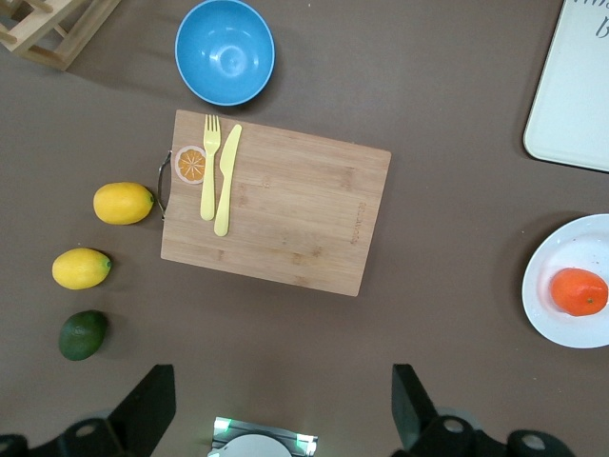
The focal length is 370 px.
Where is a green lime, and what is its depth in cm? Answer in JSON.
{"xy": [83, 330], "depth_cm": 59.3}
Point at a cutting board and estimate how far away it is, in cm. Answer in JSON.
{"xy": [307, 190], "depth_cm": 57.0}
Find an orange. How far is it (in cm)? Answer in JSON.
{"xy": [578, 290], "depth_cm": 55.1}
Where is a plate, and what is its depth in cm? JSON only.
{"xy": [578, 245], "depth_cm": 58.7}
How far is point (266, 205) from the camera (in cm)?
57.6
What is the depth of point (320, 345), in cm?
63.7
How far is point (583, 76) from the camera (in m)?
0.534
